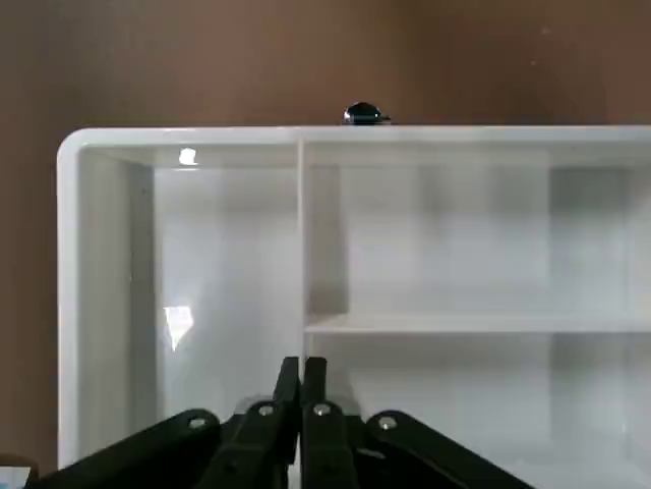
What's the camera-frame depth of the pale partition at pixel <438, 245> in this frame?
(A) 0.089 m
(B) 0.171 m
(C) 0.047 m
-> (B)
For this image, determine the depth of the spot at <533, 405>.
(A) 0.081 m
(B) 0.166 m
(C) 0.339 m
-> (B)
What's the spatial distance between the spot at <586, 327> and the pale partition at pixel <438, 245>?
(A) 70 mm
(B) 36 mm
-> (A)
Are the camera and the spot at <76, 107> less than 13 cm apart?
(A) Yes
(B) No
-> (B)
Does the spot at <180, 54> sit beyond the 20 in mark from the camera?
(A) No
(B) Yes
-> (A)
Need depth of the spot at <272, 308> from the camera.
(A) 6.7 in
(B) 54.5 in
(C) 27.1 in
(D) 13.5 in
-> (A)
